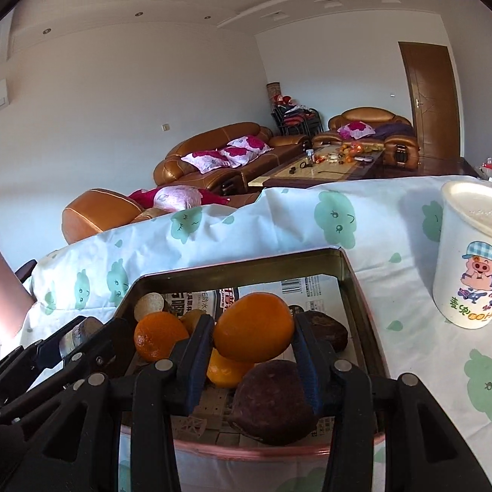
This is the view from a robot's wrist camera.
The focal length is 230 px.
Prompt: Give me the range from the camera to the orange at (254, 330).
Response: Around 9.9 centimetres.

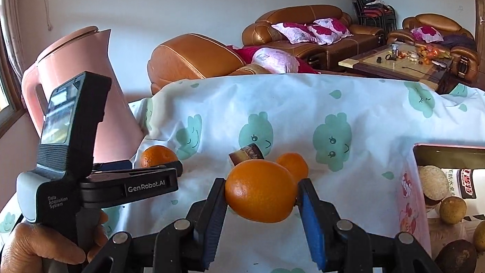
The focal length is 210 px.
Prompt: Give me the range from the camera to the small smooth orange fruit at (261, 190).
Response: Around 10.1 centimetres.

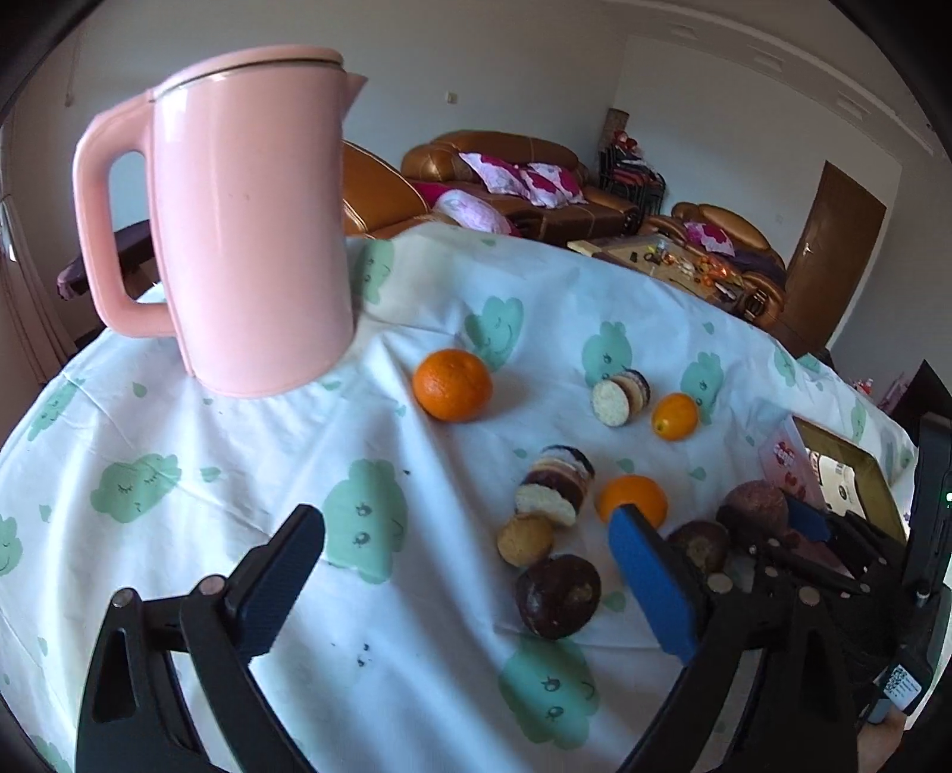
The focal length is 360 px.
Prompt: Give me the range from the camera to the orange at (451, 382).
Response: Around 20.3 centimetres.

